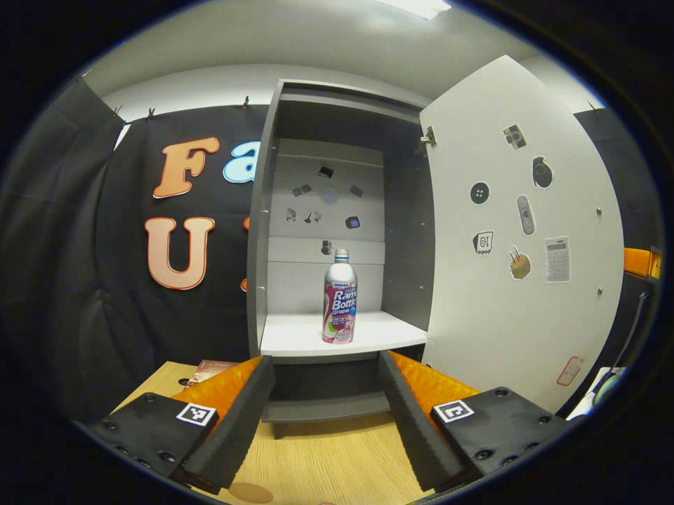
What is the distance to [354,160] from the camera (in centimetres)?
69.8

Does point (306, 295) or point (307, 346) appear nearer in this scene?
point (307, 346)

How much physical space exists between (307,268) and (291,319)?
0.567 feet

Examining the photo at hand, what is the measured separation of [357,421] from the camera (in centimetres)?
46.3

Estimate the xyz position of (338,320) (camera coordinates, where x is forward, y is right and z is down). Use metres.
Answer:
(0.397, 0.004, 0.140)

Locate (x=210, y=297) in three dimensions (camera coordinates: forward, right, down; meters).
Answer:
(0.715, -0.452, 0.181)

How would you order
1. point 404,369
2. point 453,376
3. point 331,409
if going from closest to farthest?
1. point 404,369
2. point 453,376
3. point 331,409

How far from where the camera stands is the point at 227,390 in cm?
8.9

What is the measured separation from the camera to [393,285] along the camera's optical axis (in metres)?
0.629

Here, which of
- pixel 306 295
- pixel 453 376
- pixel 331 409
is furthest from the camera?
pixel 306 295

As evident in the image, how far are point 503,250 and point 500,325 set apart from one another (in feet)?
0.410

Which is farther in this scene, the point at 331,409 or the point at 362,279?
the point at 362,279

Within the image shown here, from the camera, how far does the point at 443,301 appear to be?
0.394 m

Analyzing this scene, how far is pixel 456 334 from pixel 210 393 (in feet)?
1.276

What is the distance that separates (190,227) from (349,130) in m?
0.655

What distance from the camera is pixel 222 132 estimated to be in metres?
0.753

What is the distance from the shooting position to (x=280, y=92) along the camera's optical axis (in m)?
0.347

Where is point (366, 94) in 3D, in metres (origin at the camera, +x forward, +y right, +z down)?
(0.403, 0.074, -0.420)

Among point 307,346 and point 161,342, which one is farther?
point 161,342

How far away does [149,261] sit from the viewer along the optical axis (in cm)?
65.2

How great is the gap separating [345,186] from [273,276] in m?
0.381

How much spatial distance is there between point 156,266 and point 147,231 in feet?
0.541

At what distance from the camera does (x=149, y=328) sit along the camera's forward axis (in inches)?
25.28
